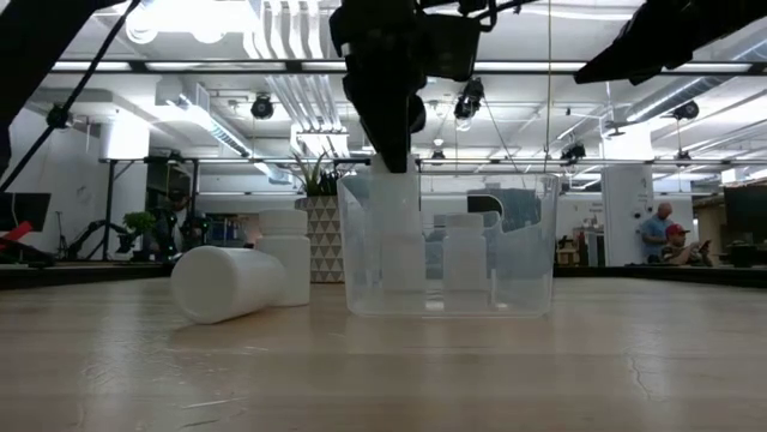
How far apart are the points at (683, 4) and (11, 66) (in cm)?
60.8
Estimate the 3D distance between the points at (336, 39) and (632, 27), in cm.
29.6
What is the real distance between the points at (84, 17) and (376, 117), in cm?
33.7
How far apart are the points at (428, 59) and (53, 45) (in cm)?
37.1
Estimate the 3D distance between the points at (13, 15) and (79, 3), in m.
0.055
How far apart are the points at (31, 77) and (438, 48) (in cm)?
39.9
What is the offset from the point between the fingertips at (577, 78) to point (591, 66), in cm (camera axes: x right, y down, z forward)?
0.8, -0.8, -1.3
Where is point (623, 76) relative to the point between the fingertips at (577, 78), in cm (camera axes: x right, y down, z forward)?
4.4, 0.0, -0.7
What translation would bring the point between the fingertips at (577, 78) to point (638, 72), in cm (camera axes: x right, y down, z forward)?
4.9, 0.2, -2.2
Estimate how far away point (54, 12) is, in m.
0.372
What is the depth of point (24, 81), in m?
0.384
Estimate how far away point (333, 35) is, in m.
0.249
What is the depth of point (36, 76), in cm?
39.1
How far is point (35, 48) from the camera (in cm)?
37.6
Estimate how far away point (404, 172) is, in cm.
33.8
